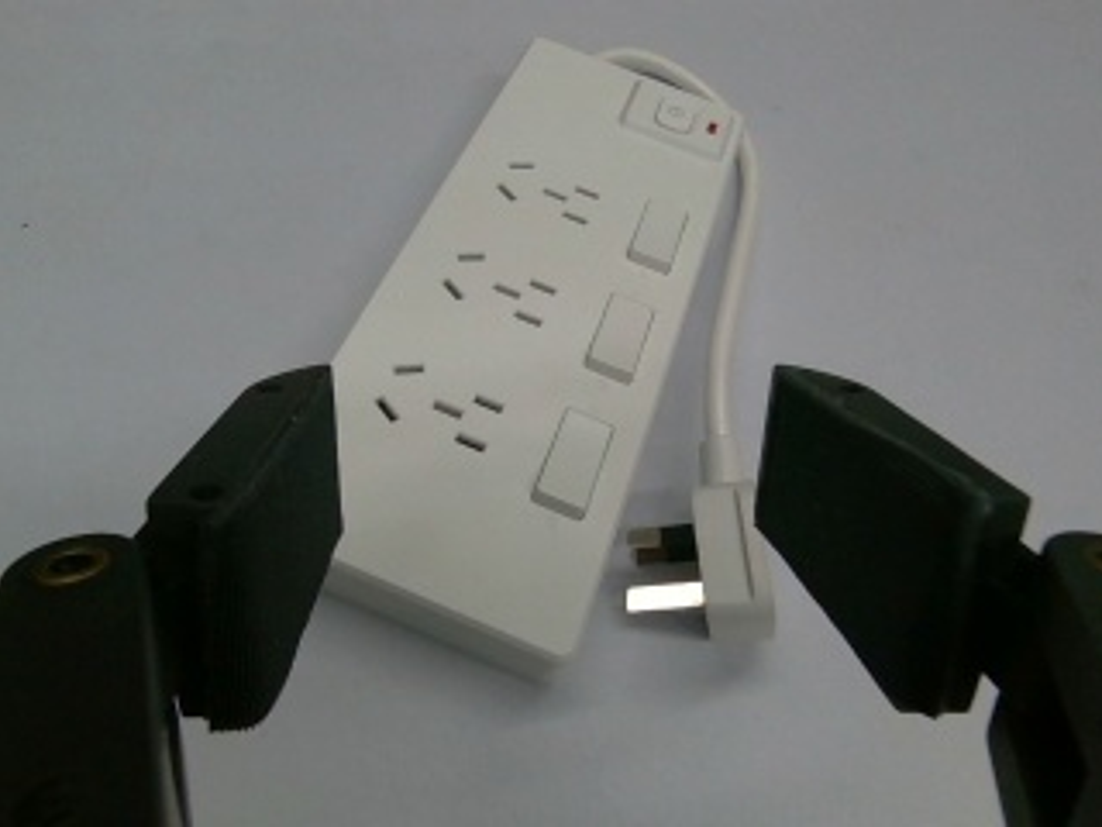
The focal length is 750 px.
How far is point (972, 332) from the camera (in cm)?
27.4
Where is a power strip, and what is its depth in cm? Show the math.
Position in the image: (511, 342)
Edge pixels: (371, 298), (657, 399)
Apparent size = √((657 − 371)² + (399 − 298)²) = 303 px
True size ≈ 8.4 cm
Depth = focal length × true size / apparent size = 750 × 8.4 / 303 = 20.8 cm
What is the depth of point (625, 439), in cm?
19.9
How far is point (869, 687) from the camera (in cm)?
20.2
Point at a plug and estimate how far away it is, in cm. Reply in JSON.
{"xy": [718, 542], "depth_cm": 18.1}
